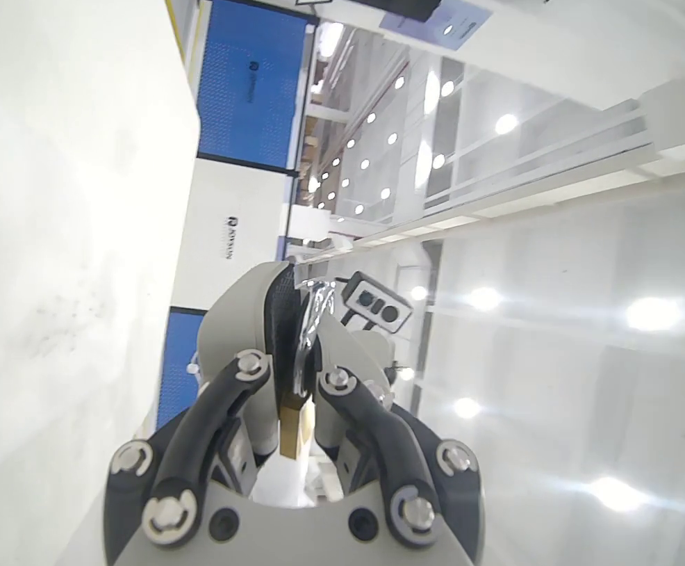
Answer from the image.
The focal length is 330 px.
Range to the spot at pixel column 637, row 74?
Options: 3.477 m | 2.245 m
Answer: 3.477 m
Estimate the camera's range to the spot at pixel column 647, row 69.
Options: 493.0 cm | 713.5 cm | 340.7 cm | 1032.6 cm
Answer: 340.7 cm
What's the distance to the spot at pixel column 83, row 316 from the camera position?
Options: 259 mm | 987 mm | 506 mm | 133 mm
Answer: 259 mm
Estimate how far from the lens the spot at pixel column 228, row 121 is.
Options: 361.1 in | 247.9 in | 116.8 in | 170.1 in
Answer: 116.8 in
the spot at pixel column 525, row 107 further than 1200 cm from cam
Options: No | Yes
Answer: No
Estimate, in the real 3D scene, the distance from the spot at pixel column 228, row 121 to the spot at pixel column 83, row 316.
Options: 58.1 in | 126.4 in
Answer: 126.4 in
